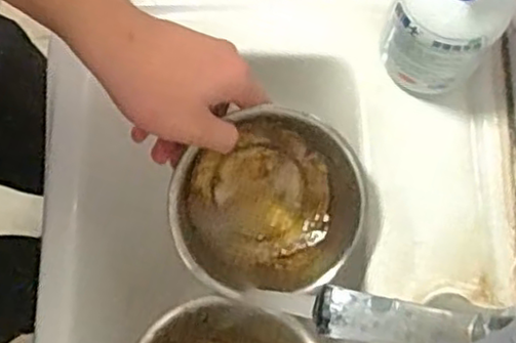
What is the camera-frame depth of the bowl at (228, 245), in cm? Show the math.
Edge pixels: (168, 198), (366, 198)
Real span across the line of sight ≈ 14.5 cm
Span in the image = 366 - 168 = 198 px
Focal length ≈ 710 px
Depth = focal length × real span / span in the image = 710 × 14.5 / 198 = 52.0 cm
